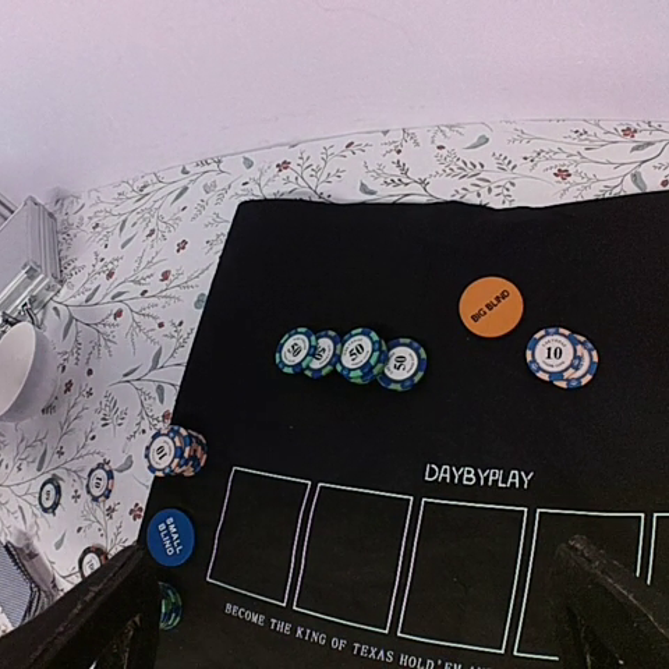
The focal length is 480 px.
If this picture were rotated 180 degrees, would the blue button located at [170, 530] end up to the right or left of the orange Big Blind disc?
right

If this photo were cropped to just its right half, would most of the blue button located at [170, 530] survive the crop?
no

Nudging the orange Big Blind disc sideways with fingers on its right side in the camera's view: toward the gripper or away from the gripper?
toward the gripper

